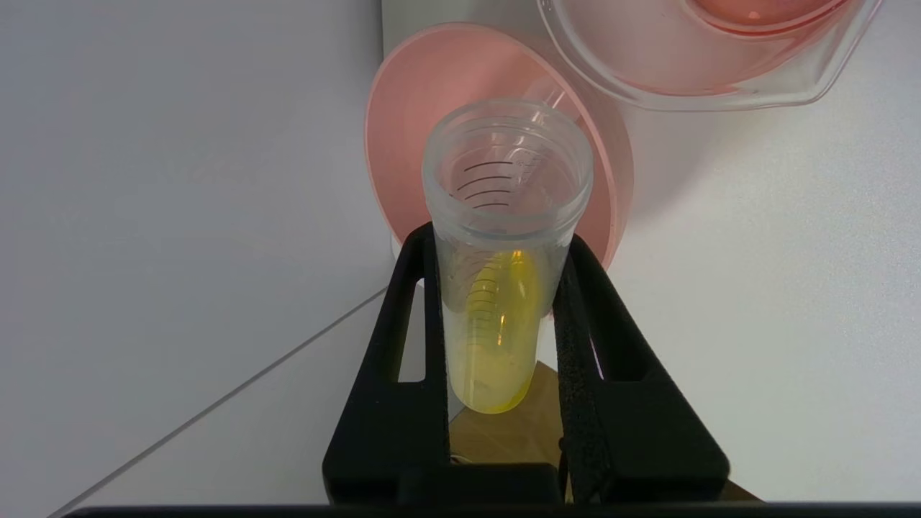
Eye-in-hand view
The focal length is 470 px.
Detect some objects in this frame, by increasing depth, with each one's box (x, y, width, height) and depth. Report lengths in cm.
clear plastic container: [537, 0, 344, 111], 21.6 cm
pink cup: [365, 23, 268, 243], 23.9 cm

